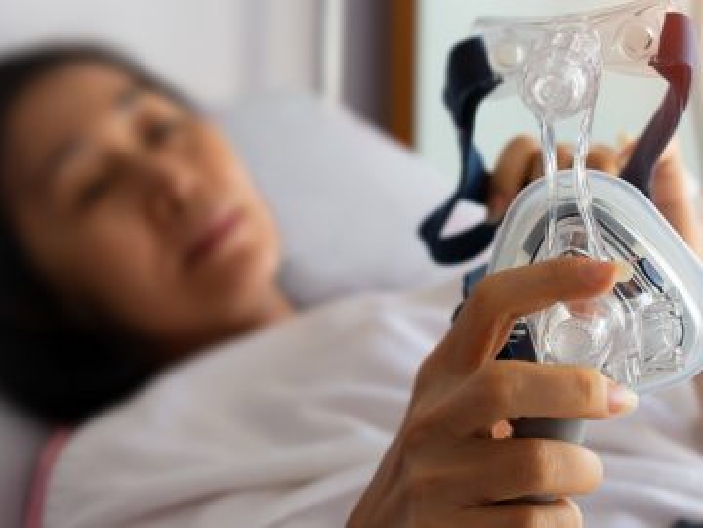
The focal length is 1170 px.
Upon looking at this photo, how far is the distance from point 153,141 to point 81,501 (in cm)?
40

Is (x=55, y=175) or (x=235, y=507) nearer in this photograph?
(x=235, y=507)

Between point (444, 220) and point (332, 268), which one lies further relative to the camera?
point (332, 268)

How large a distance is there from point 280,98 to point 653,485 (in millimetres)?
837

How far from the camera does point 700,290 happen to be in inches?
16.0

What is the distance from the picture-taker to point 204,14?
1.40 meters

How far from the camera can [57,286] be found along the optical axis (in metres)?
1.10

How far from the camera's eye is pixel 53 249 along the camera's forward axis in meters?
1.07

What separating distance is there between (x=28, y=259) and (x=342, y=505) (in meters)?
0.55

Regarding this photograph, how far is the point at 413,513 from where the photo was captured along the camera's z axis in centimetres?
46

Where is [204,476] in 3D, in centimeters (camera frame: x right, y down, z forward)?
(-9, 13, 73)

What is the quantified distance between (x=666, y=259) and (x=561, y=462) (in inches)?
3.2

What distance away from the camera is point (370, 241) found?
3.94 feet

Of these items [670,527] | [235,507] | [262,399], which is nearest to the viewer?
[670,527]

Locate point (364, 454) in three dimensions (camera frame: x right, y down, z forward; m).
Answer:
(0.01, 0.11, 0.68)

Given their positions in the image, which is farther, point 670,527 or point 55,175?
point 55,175

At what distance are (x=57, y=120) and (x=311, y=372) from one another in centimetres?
37

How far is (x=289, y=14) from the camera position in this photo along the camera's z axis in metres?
1.48

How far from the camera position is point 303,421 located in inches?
31.2

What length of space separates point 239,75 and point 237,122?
0.19 metres

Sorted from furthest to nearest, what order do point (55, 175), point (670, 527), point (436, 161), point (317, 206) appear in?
1. point (436, 161)
2. point (317, 206)
3. point (55, 175)
4. point (670, 527)

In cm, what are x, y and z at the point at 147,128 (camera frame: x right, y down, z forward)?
(-19, -13, 111)

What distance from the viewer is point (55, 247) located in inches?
42.1
